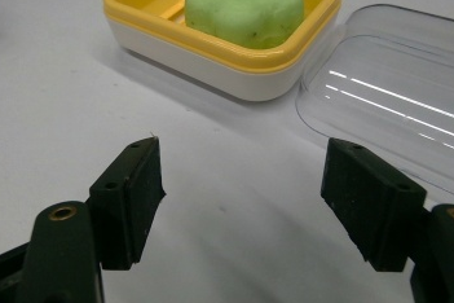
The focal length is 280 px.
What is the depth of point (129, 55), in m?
0.194
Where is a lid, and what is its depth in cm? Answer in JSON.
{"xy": [396, 96], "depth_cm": 15.5}
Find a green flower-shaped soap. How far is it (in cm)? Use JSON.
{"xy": [254, 20], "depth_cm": 13.8}
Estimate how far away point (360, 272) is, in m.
0.108
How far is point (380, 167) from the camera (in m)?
0.077
